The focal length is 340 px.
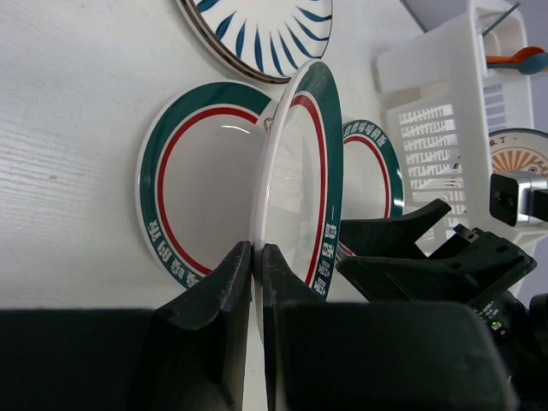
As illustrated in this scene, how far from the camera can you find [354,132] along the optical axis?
0.42 m

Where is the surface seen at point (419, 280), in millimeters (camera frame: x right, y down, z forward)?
(105, 49, 235)

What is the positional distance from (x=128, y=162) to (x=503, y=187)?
0.992 ft

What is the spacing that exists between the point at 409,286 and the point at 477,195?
27.1 centimetres

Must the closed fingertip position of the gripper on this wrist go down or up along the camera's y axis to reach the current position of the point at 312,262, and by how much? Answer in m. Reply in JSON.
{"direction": "down", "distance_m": 0.026}

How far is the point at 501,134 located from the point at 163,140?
2.117 ft

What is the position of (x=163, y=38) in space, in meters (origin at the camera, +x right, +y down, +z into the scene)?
(-0.086, -0.139, 0.268)

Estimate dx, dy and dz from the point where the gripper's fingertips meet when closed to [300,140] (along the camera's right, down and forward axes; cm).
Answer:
(2.6, -6.6, 8.5)

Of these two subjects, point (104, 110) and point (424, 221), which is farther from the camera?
point (424, 221)

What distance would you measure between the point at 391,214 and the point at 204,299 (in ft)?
1.51

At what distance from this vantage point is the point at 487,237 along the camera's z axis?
0.26m

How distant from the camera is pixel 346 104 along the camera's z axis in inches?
17.49

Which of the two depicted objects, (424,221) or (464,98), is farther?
(464,98)

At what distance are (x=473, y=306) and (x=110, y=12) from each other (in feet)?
1.07

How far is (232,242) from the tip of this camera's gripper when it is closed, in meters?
0.17

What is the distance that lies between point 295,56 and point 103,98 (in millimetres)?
205

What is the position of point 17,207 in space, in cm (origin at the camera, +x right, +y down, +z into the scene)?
(-15.5, -0.2, 20.2)

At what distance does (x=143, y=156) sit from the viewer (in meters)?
0.24

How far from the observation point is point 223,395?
0.281ft

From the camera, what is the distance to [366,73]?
0.48 meters

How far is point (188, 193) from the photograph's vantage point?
0.927 ft

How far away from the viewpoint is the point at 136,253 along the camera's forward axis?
9.91 inches

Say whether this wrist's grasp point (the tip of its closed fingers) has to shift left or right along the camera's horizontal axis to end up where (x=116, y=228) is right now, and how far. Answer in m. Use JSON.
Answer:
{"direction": "left", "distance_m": 0.106}

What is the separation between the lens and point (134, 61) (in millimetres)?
252

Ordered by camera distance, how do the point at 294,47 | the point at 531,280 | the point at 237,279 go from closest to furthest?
the point at 237,279 → the point at 294,47 → the point at 531,280

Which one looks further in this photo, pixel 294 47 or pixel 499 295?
pixel 294 47

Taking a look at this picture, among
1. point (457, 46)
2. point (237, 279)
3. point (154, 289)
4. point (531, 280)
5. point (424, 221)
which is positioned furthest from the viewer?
point (531, 280)
